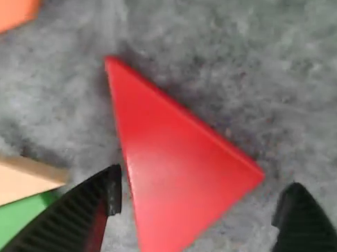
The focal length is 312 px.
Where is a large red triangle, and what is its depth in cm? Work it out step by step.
Pixel: (173, 168)
Endpoints: (126, 167), (235, 146)
Size in pixels = √((235 - 126)² + (167 - 146)²) = 111 px
Real size ≈ 3.9 cm
Depth = focal length × real size / size in pixels = 312 × 3.9 / 111 = 11.0 cm
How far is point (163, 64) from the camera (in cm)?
10.5
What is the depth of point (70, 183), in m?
0.128
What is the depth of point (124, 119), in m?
0.106
